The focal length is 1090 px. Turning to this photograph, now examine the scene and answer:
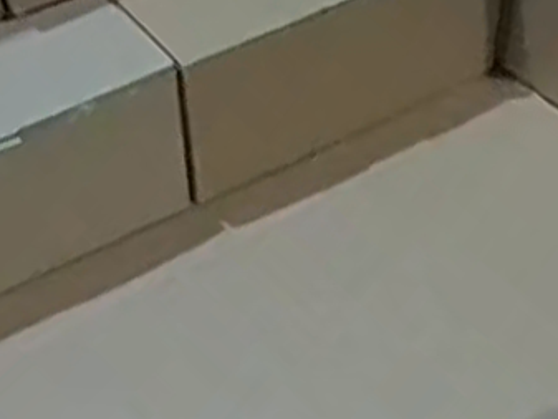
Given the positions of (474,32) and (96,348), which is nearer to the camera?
(96,348)

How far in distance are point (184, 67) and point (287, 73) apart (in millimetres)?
67

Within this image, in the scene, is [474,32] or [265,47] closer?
[265,47]

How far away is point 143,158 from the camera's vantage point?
0.580 metres

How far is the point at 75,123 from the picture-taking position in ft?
1.775

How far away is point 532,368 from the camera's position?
1.750ft

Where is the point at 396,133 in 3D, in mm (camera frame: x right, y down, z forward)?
(71, -46, 667)

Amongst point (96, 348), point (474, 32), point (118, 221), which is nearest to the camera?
point (96, 348)

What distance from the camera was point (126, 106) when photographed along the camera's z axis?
0.554 m

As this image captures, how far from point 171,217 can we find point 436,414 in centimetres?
19.2

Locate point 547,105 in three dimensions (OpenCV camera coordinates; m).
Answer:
(0.163, -0.063, 0.674)

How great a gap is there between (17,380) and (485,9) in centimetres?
34.8

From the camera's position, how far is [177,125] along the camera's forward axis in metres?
0.581

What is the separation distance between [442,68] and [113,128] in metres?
0.218

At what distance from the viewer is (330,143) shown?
653 mm

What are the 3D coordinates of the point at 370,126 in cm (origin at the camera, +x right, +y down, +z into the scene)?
(5.4, -5.0, 66.0)

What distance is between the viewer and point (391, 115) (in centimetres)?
66.4

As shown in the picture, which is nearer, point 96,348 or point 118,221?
point 96,348

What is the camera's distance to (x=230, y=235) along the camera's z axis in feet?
1.968

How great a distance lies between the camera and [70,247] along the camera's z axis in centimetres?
58.7

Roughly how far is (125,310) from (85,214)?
5.9 centimetres

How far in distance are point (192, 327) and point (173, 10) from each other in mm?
182

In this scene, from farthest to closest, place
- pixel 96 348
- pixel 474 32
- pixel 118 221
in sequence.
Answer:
pixel 474 32, pixel 118 221, pixel 96 348
